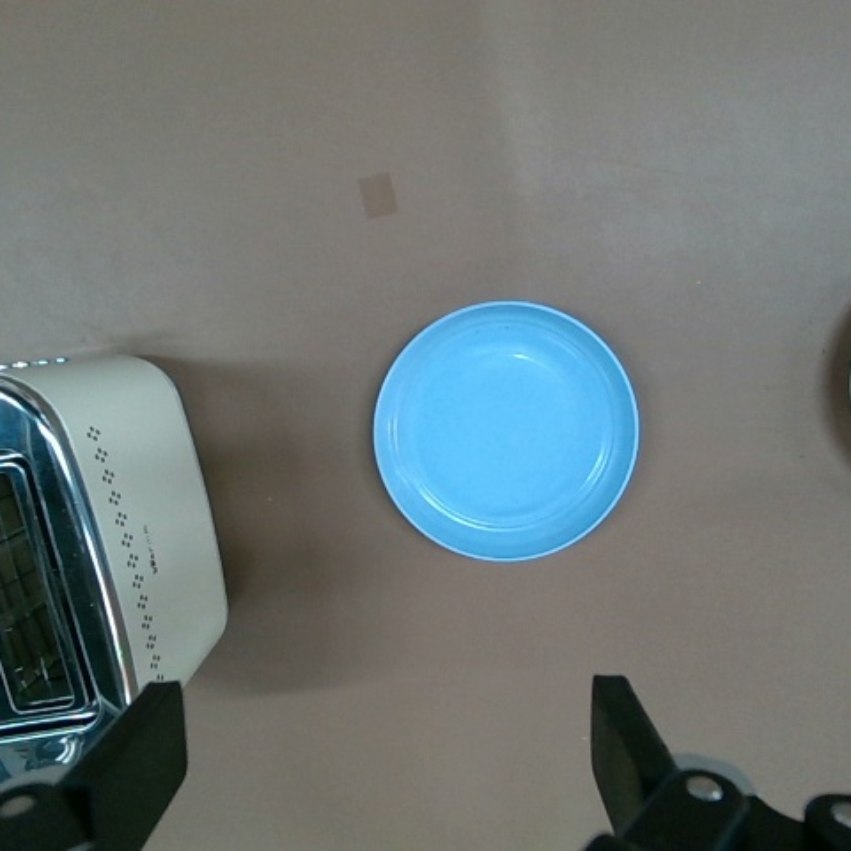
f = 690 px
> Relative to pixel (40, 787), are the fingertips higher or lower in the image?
higher
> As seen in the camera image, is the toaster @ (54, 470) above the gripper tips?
yes
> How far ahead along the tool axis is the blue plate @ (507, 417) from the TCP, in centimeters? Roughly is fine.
approximately 37 centimeters
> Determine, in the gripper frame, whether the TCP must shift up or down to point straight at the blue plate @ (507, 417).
up
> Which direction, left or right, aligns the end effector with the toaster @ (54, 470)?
left
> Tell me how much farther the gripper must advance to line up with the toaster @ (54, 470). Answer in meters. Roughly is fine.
approximately 0.20 meters
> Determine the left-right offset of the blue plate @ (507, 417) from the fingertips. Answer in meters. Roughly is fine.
right 0.06 meters
